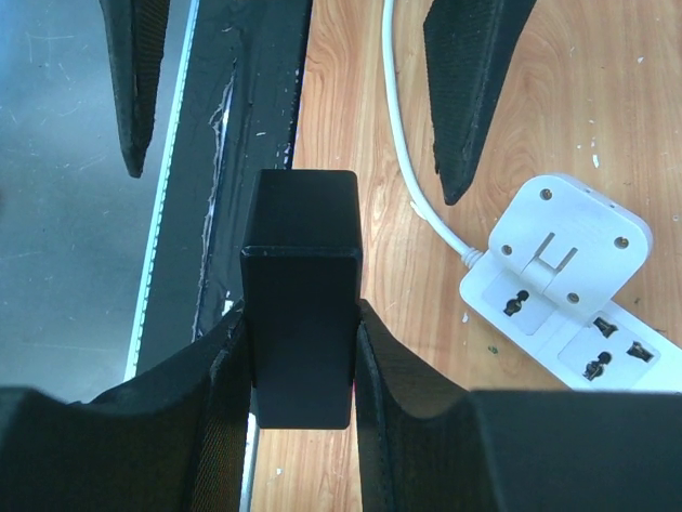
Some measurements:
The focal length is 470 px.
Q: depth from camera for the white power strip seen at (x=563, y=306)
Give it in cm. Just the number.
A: 23.6
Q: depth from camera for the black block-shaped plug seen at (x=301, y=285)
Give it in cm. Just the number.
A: 11.4
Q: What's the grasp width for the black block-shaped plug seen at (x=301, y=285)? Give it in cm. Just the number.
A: 2.8
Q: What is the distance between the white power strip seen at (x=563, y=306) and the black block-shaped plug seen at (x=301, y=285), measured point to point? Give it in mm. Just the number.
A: 177
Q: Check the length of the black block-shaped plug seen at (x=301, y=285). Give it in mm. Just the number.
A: 79
